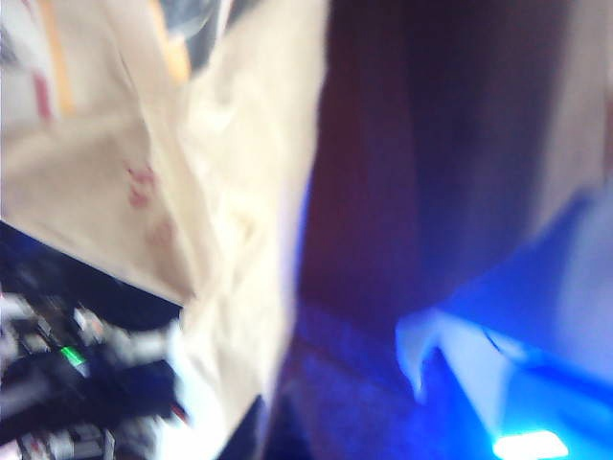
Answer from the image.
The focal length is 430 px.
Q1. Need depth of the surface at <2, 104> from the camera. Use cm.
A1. 30.1

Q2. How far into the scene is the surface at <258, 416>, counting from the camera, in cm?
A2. 8.6

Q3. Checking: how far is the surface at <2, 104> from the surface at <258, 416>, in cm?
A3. 32.0

